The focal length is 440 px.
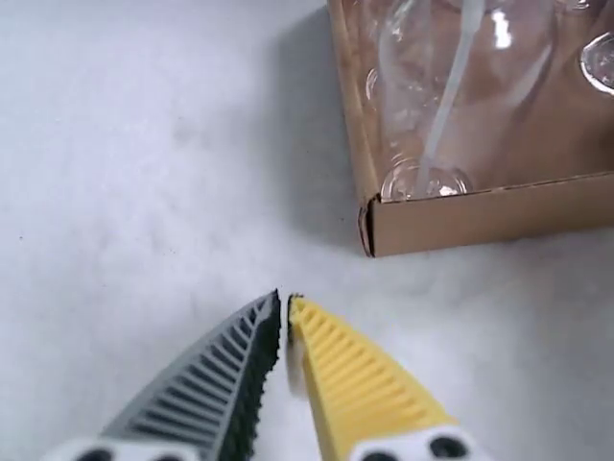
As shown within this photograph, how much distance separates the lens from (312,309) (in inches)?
4.91

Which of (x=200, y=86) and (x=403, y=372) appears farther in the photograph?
(x=200, y=86)

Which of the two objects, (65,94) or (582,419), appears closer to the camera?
(582,419)

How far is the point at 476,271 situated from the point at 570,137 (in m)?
0.065

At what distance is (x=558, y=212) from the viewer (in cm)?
14.2

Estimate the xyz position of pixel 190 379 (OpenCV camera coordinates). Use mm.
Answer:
(-23, 33, 95)

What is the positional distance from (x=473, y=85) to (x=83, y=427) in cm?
19.7

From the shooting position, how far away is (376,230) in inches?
5.50

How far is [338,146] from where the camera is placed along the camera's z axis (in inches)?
7.19

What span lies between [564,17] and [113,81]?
0.203m

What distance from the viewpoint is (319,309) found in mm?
124

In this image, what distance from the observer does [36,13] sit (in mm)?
223

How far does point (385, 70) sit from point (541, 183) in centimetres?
8.5

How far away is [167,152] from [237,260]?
0.059 m

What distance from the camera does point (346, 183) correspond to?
17.6 cm

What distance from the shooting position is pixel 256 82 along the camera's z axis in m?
0.197

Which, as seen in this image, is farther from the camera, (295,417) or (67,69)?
(67,69)

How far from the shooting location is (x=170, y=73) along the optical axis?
203 mm

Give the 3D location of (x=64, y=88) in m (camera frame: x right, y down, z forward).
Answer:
(-0.109, -0.065, 0.205)

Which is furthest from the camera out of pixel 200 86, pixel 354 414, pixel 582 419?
pixel 200 86

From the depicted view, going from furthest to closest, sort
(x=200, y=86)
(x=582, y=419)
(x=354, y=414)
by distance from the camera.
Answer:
1. (x=200, y=86)
2. (x=582, y=419)
3. (x=354, y=414)

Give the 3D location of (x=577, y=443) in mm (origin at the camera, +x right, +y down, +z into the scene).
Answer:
(89, 68, 137)

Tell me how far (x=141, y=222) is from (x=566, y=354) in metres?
0.163
